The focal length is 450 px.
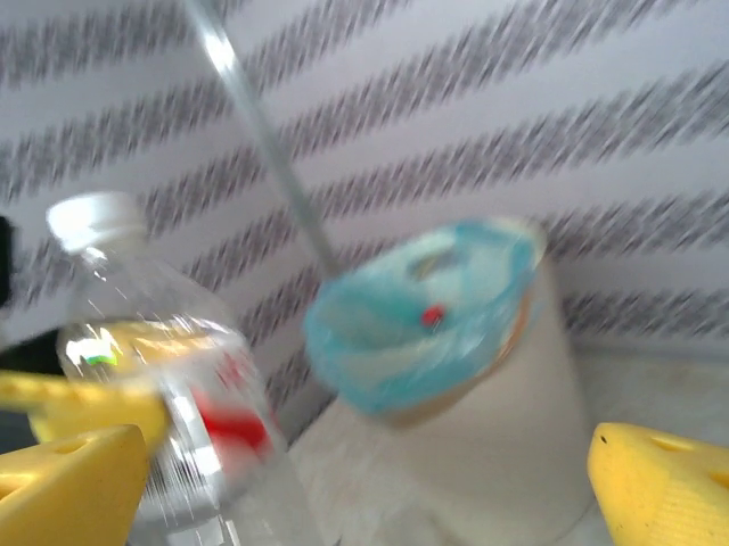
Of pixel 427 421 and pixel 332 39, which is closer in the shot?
pixel 427 421

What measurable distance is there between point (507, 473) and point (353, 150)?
56.4cm

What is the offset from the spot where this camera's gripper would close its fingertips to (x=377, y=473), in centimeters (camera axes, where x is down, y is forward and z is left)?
(26.1, 58.0, -1.9)

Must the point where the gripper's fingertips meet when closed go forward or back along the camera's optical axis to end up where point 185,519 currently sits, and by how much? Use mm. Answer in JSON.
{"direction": "forward", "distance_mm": 66}

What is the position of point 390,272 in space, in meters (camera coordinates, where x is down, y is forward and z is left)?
(-0.007, 0.603, -0.034)

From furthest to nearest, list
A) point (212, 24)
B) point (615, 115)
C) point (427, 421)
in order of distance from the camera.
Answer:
point (212, 24)
point (615, 115)
point (427, 421)

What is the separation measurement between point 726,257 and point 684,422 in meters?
0.203

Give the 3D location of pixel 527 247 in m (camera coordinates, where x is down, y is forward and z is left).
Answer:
(-0.030, 0.436, -0.159)

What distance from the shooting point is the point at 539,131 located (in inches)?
22.67

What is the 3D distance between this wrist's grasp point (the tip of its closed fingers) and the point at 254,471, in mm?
101

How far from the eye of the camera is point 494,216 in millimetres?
685

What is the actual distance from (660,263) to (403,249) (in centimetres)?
33.0

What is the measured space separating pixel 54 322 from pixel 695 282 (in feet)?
2.817

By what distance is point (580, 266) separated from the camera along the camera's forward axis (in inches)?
25.28

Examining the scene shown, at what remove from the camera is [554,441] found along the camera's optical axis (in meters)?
0.435

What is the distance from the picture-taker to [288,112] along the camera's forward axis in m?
0.824

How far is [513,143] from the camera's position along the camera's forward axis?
0.606 metres

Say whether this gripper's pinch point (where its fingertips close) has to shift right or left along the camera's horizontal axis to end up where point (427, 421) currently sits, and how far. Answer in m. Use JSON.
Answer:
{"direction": "right", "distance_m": 0.056}

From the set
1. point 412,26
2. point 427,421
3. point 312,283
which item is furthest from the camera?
point 312,283

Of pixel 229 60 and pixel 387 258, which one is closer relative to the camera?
pixel 387 258

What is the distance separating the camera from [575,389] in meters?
0.474

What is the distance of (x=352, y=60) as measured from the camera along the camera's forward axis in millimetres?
685

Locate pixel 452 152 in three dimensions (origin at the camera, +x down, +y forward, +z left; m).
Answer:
(-0.187, 0.669, -0.131)

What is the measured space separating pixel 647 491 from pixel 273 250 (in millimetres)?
860

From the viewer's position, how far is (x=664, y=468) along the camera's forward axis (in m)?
0.072

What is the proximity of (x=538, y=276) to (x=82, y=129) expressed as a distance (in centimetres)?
67.5

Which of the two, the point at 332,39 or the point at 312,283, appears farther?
the point at 312,283
